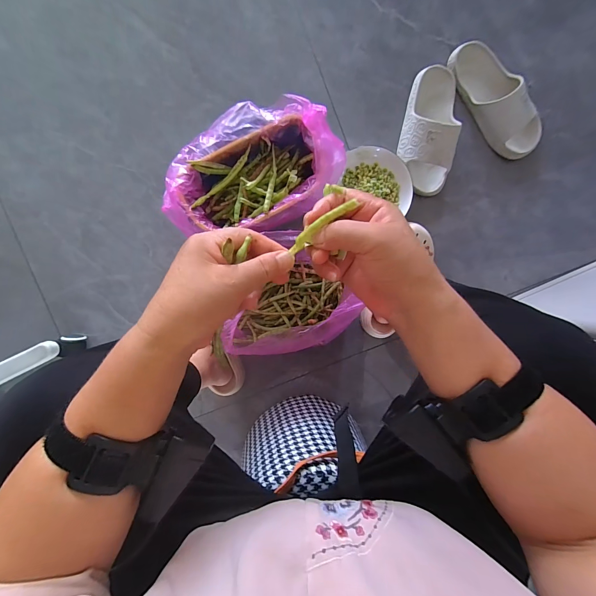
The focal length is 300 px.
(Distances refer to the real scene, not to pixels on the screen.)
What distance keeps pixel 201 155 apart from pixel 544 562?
0.616m

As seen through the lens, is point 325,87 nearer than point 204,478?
No

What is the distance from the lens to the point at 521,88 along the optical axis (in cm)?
62.5

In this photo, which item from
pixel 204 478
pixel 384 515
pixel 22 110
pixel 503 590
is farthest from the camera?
pixel 22 110

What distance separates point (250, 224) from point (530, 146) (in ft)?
2.144

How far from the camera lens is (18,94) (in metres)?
0.637

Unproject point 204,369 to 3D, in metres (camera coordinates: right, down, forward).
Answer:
(-0.173, 0.132, 0.550)

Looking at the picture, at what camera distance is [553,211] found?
2.307 feet

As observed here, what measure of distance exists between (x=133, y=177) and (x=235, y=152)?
295 millimetres

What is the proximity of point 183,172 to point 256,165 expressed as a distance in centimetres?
12.8

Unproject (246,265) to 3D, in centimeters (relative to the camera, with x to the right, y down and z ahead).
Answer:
(-3.8, -2.3, 21.7)

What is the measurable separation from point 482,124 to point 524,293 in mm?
396

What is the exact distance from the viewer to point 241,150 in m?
0.525

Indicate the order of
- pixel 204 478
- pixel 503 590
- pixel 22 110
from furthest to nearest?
pixel 22 110
pixel 204 478
pixel 503 590

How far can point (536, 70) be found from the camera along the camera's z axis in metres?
0.698

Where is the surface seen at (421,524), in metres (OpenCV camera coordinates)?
(0.093, 0.171, 0.230)

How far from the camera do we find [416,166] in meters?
0.681

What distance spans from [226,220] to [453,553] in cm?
53.1

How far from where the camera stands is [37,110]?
0.642m

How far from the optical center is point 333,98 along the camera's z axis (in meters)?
0.672

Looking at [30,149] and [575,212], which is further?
[575,212]

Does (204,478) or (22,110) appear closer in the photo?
(204,478)

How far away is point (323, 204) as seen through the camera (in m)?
0.241
